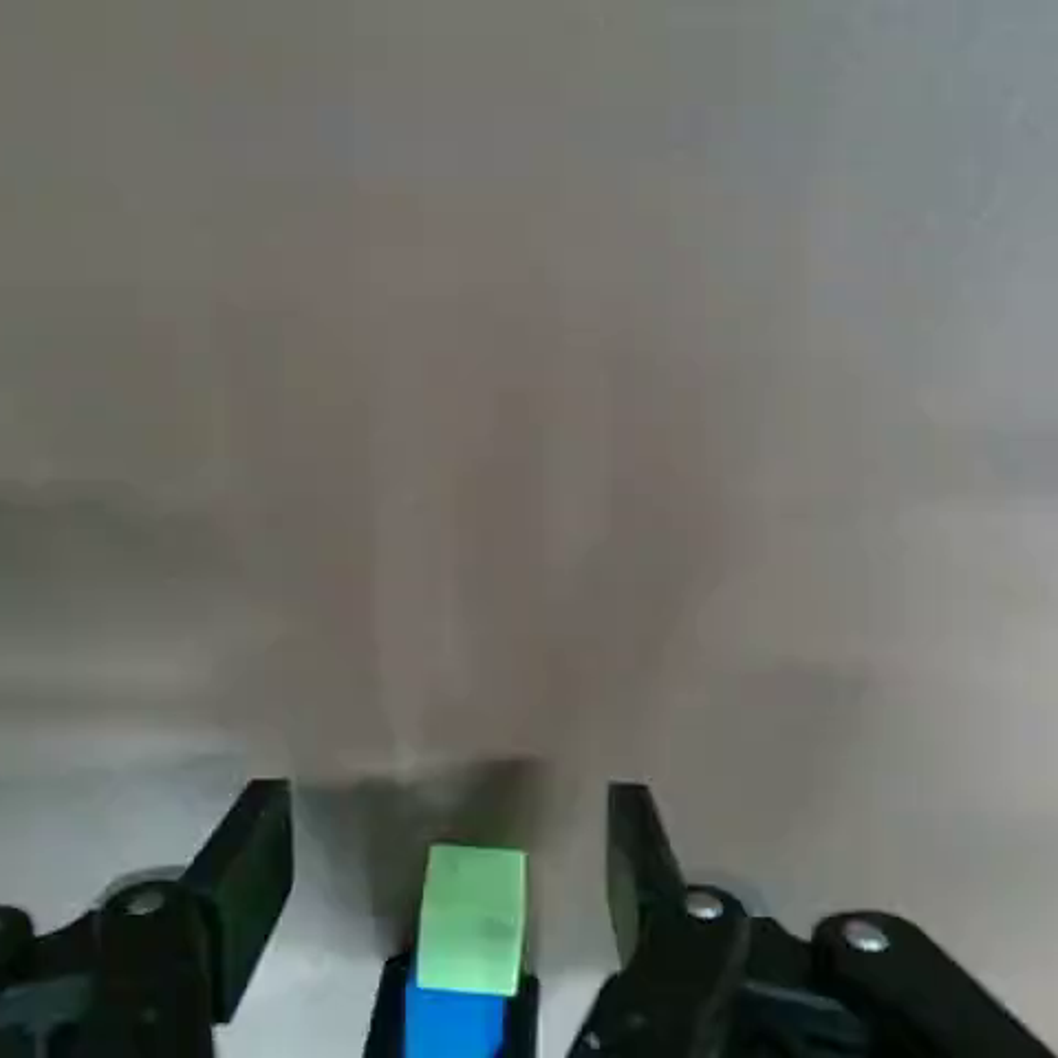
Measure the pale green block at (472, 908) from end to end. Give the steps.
True size ≈ 2.5 cm
Edges: (466, 990), (478, 850)
Size in the image = √((478 − 466)² + (990 − 850)²) = 141 px
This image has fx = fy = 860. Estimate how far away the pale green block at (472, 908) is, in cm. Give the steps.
Depth = focal length × true size ÷ size in the image = 860 × 2.5 ÷ 141 = 15.2 cm
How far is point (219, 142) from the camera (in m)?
0.134
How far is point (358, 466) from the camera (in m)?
0.152
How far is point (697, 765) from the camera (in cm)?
17.2
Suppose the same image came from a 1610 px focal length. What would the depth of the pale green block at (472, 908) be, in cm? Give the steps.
Depth = focal length × true size ÷ size in the image = 1610 × 2.5 ÷ 141 = 28.5 cm
